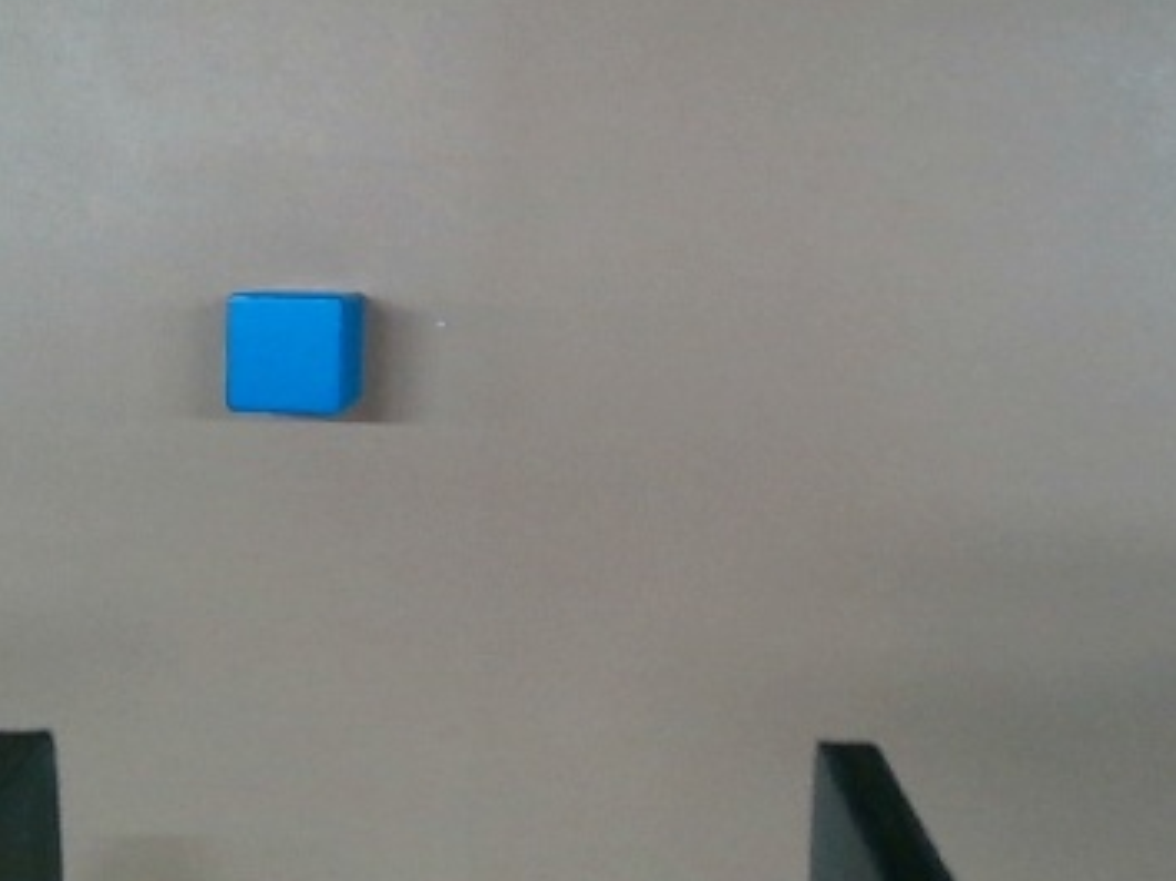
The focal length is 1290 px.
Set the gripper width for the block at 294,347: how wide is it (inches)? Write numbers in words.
Two inches
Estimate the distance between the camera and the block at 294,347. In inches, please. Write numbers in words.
Twenty-one inches
